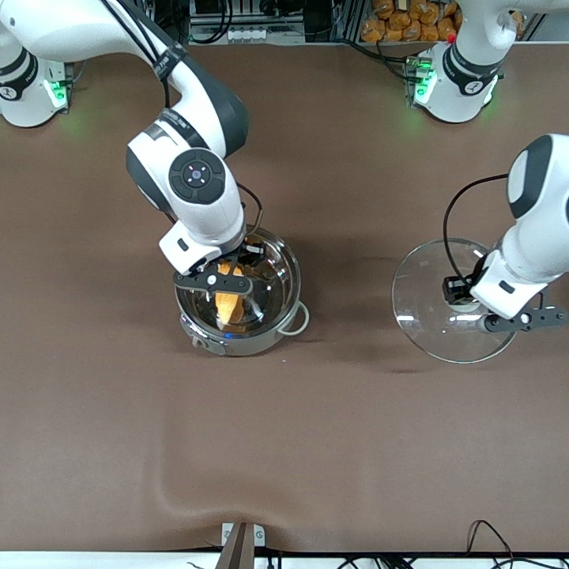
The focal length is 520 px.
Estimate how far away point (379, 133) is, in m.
1.254
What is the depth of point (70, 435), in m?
1.026
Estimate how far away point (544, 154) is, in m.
0.623
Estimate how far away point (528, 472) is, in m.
0.984
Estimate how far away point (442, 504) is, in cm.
96.8
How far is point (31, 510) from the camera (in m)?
0.977
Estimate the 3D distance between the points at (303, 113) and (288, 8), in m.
1.054
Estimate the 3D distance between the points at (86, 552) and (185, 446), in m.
0.257
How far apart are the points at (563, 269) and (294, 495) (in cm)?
61.5
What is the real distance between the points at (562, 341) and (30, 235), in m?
1.166
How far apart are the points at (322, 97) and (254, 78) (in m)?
0.178
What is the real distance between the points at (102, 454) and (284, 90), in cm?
93.5
